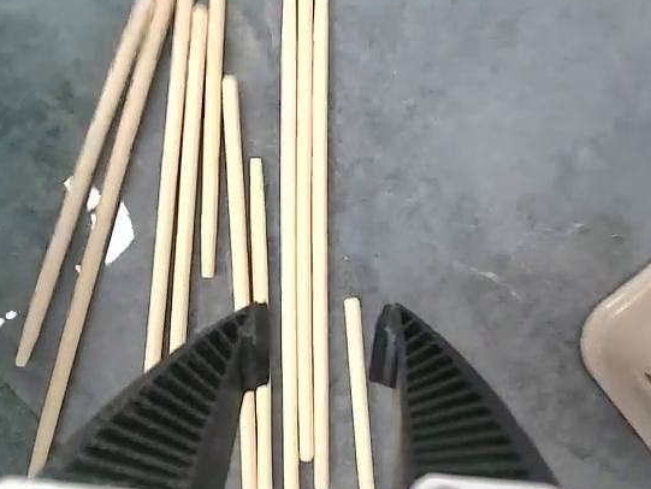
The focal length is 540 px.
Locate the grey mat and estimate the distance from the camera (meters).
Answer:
[497, 124], 0.204 meters

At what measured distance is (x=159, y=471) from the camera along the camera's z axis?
0.084 m

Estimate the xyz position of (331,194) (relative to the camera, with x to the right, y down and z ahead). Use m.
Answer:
(0.002, -0.019, 0.202)

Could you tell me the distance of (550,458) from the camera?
0.208 meters

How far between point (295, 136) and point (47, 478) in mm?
146

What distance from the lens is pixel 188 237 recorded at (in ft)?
0.654

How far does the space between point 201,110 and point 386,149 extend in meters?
0.071

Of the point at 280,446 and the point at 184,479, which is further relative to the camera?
the point at 280,446

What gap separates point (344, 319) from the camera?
20.4cm

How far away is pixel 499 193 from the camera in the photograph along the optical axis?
0.672 ft

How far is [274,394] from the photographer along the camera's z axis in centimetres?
20.5

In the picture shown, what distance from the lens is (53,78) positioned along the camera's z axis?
0.198 metres

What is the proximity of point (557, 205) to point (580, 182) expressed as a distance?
0.040 feet

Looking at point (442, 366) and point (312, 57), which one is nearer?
point (442, 366)

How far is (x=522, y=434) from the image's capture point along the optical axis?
3.54 inches

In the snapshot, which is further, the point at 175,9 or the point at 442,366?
the point at 175,9

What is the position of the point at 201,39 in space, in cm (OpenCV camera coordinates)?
(-4.5, -7.5, 19.7)

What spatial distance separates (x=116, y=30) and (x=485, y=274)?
16.4cm
